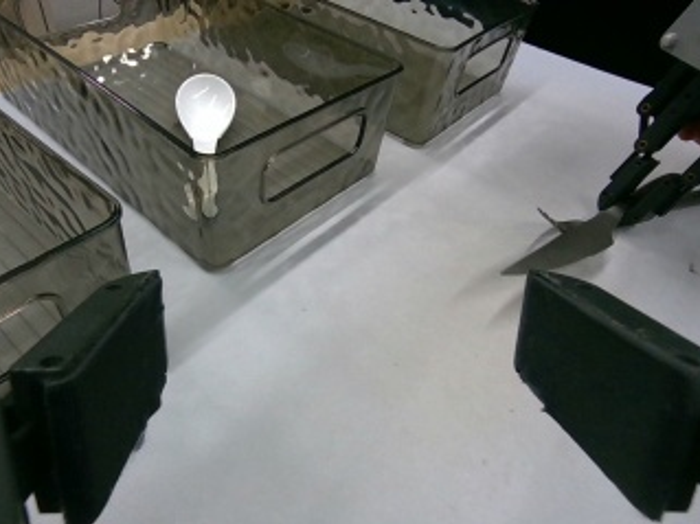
How far is the spot at pixel x=576, y=233 away from the knife at x=569, y=240?
=> 0.4 inches
Please compute the straight-line distance between the spot at pixel x=639, y=376 and the spot at pixel x=7, y=64.
A: 27.5 inches
B: 50.7 inches
C: 14.9 inches
D: 93.3 inches
=> C
Which sits in front relative to the camera, the spot at pixel x=639, y=376 or the knife at x=569, y=240?
A: the knife at x=569, y=240
B: the spot at pixel x=639, y=376
=> B
How far away from the viewer does the spot at pixel x=7, y=64 sit?
A: 11.6 inches
B: 7.5 inches
C: 27.9 inches
D: 18.0 inches
=> A
Out of the spot at pixel x=336, y=494 and the spot at pixel x=382, y=270, which is closer in?
A: the spot at pixel x=382, y=270
B: the spot at pixel x=336, y=494
=> B
